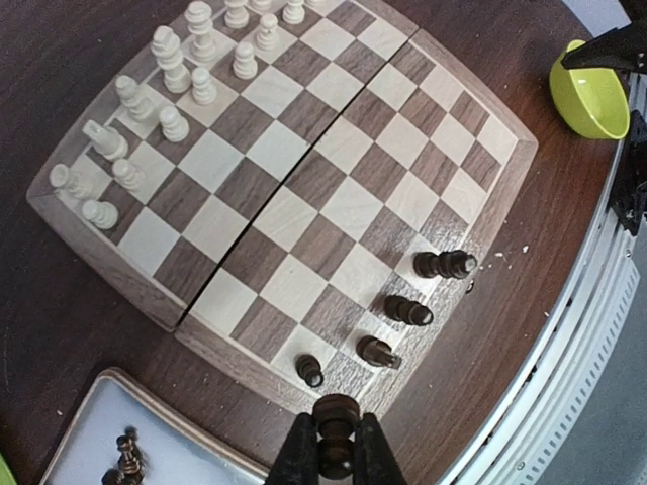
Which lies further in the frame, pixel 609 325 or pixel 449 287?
pixel 609 325

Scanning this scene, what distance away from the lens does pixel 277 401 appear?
19.5 centimetres

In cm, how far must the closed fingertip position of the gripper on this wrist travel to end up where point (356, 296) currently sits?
11.9

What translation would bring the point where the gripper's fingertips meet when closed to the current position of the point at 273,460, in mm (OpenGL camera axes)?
(-45, -100, -123)

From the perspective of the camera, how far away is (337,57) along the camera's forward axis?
212mm

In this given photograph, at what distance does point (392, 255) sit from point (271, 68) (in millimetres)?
148

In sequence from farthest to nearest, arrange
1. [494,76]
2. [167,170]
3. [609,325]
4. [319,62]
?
[609,325]
[494,76]
[319,62]
[167,170]

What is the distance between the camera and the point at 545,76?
293mm

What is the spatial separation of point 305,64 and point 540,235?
0.817 feet

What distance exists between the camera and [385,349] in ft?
0.60

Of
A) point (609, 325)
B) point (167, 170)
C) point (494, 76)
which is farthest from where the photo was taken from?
point (609, 325)

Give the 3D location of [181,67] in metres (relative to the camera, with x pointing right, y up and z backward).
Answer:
(-0.091, 0.112, -0.172)

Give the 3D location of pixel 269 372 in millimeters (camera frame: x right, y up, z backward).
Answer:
(-38, -73, -195)

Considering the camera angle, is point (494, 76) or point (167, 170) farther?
point (494, 76)

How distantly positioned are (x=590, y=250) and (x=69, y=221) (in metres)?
0.46

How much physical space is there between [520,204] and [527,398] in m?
0.18

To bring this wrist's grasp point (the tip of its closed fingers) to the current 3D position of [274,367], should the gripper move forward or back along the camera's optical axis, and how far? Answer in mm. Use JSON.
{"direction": "forward", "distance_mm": 103}

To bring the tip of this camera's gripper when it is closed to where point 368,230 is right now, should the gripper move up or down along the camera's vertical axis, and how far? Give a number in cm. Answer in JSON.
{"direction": "up", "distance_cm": 6.6}

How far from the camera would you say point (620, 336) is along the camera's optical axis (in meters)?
0.30

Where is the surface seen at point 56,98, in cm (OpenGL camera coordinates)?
(-21.8, 12.1, -18.9)

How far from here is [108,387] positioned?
0.19m

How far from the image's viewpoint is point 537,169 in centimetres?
27.9

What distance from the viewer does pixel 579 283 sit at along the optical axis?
0.943 feet

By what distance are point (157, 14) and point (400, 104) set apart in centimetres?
21.4

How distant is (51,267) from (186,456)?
0.552ft

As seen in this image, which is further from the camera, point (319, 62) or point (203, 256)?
point (319, 62)

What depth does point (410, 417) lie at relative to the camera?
0.790 ft
